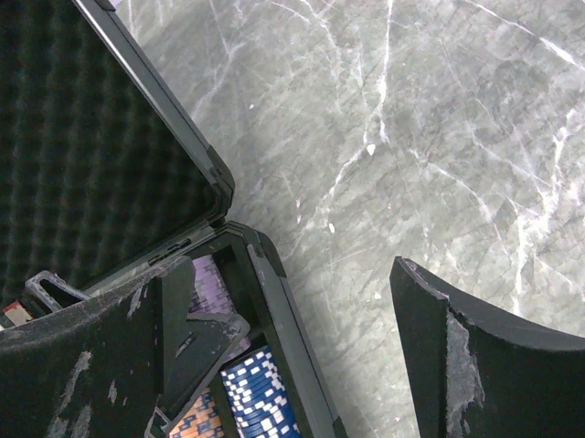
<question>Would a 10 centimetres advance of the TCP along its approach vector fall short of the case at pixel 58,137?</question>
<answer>Yes.</answer>
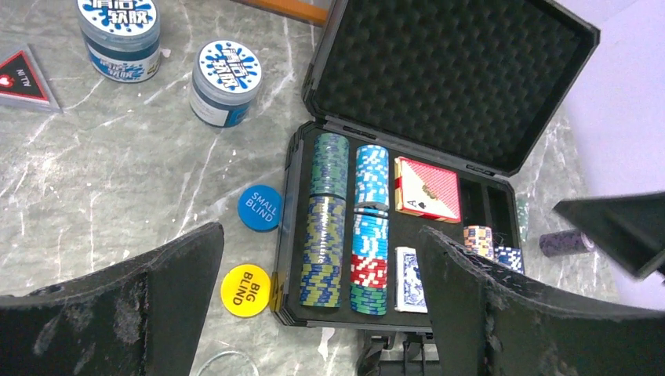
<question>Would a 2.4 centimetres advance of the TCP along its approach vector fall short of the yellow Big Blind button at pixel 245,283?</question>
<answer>Yes.</answer>
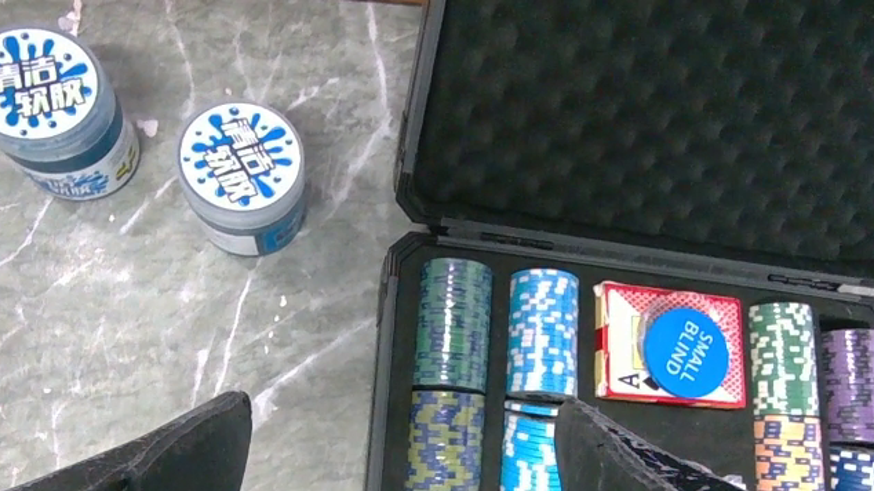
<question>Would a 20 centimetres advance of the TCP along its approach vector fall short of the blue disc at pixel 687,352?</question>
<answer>No.</answer>
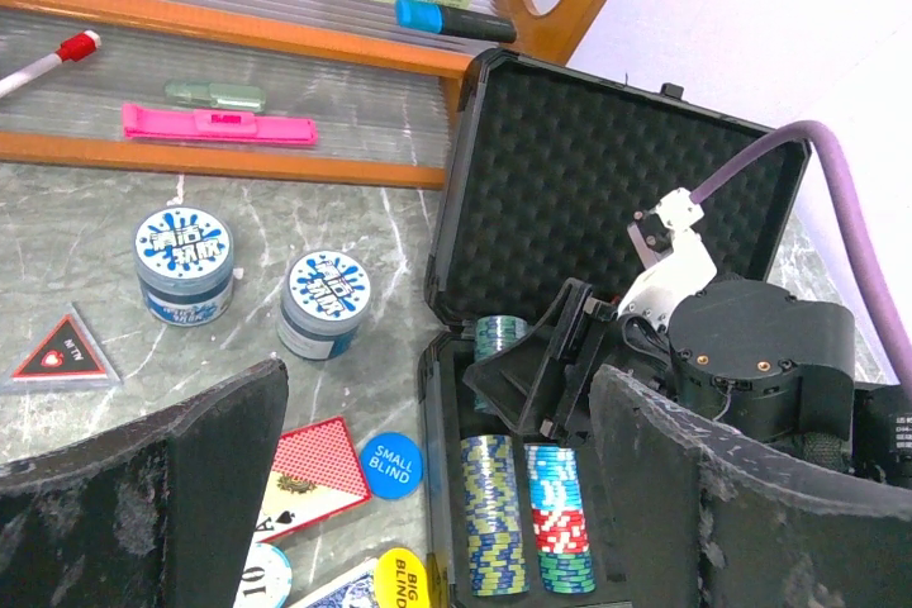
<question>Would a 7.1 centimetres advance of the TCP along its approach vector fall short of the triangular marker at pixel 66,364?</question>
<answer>Yes.</answer>
